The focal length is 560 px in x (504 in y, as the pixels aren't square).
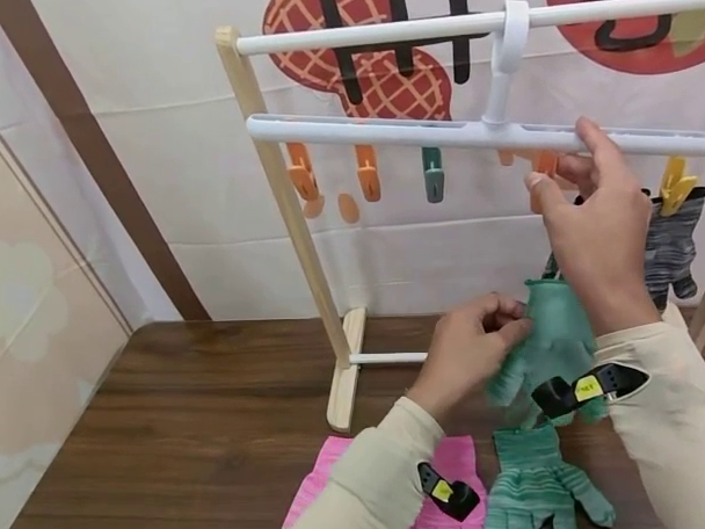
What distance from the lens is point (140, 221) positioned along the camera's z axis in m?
0.752

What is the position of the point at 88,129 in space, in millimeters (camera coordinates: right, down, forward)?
(-293, -165, 666)

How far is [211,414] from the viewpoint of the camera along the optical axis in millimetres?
709

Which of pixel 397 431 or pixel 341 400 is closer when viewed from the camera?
pixel 397 431

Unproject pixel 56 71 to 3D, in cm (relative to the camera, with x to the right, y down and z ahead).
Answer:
(-30.2, -21.7, 62.2)

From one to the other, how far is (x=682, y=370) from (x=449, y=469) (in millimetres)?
317

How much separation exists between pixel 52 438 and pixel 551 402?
23.95 inches

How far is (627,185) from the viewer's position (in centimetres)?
37.2

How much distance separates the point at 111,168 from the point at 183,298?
9.45 inches

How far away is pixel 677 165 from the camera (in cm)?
46.0

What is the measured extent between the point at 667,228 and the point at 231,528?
55.5cm

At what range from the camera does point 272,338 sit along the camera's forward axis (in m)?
0.828

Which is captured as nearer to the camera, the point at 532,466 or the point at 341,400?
the point at 532,466

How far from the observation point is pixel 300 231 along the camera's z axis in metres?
0.553

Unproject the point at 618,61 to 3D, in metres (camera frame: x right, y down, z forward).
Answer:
(0.264, -0.222, 0.556)

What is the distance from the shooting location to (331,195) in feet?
2.255

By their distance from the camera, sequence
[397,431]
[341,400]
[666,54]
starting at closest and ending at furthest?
1. [397,431]
2. [666,54]
3. [341,400]

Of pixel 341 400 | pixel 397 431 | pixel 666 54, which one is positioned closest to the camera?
pixel 397 431

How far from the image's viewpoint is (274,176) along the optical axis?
19.57 inches

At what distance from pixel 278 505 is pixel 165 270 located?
1.315 ft

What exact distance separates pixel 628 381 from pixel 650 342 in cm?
3.3

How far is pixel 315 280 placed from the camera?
600 millimetres
